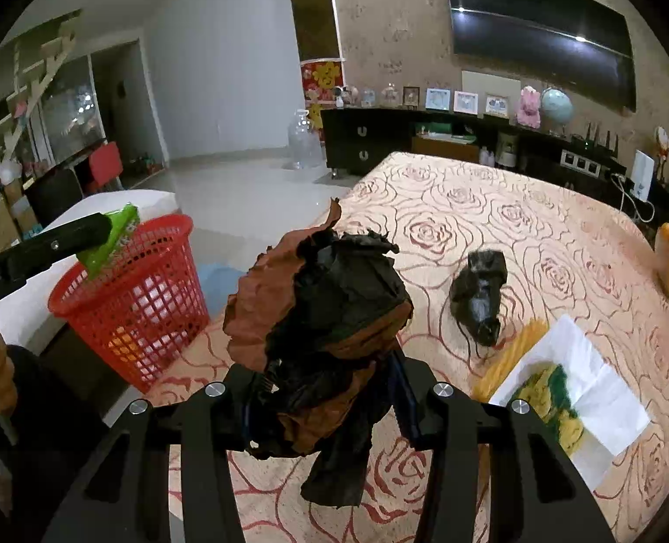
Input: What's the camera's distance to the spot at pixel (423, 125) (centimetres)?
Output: about 121.1 centimetres
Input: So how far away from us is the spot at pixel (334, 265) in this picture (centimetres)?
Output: about 6.9 centimetres
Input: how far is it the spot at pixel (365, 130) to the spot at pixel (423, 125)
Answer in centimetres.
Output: about 31.7 centimetres
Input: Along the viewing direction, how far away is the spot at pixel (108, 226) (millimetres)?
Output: about 117 millimetres
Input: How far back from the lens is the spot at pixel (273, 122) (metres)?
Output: about 2.028 metres
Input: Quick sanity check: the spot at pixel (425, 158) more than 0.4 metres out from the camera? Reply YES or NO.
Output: YES
